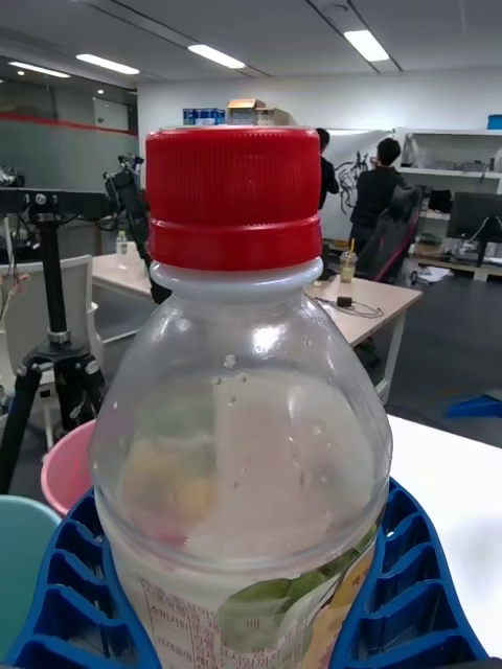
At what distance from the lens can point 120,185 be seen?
77.6 cm

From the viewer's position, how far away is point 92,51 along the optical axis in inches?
234.34

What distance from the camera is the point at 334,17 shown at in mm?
4322

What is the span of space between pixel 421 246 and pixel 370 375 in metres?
1.419

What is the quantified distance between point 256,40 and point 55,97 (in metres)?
3.644

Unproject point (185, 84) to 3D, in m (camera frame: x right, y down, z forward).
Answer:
(-1.118, -4.479, 7.215)

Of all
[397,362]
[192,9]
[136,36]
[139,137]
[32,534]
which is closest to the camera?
[32,534]

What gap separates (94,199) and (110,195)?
0.050m

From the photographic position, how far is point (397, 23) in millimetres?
4342

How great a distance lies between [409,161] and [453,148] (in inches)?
22.99

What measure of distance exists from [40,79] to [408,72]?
18.605 feet

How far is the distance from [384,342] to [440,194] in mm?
3330

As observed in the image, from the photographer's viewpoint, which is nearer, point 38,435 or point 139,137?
point 38,435

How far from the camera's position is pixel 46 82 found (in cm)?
655.6

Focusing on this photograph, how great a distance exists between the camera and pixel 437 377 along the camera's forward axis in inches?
114.96

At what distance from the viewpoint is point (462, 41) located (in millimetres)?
4674

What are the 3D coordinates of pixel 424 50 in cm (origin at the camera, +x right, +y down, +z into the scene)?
(218.7, -356.4, 505.8)

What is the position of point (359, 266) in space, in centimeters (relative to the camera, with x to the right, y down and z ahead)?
(82.5, -52.5, 305.7)

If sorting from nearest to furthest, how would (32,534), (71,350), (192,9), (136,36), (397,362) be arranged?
(32,534) → (71,350) → (397,362) → (192,9) → (136,36)

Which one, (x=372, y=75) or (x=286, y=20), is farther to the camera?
(x=372, y=75)

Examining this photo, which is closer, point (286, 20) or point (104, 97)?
point (286, 20)

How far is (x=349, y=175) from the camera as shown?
577.6 centimetres

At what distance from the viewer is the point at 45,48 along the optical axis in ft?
19.432
